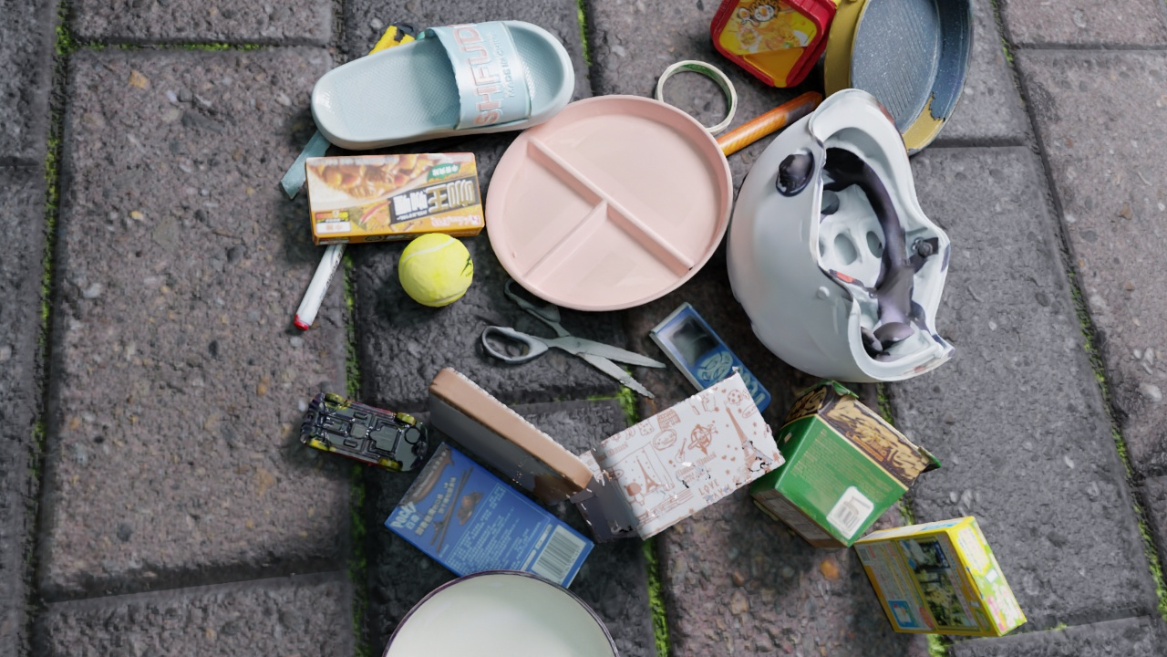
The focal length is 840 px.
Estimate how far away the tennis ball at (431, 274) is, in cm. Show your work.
Edges: (397, 269), (474, 269)
Real span ≈ 6.8 cm
Span in the image = 474 - 397 = 77 px
Distance from the camera = focal length × real span / span in the image = 840 × 6.8 / 77 = 74.2 cm
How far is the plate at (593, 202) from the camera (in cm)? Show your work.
Edges: (486, 198), (733, 198)
Real span ≈ 23.0 cm
Span in the image = 733 - 486 = 247 px
Distance from the camera = focal length × real span / span in the image = 840 × 23.0 / 247 = 78.2 cm
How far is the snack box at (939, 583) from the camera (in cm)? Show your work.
Edges: (853, 545), (1025, 621)
Real span ≈ 15.8 cm
Span in the image = √((1025 - 853)² + (621 - 545)²) = 188 px
Distance from the camera = focal length × real span / span in the image = 840 × 15.8 / 188 = 70.6 cm
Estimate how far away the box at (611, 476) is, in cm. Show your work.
Edges: (431, 424), (771, 431)
Real span ≈ 27.0 cm
Span in the image = √((771 - 431)² + (431 - 424)²) = 340 px
Distance from the camera = focal length × real span / span in the image = 840 × 27.0 / 340 = 66.7 cm
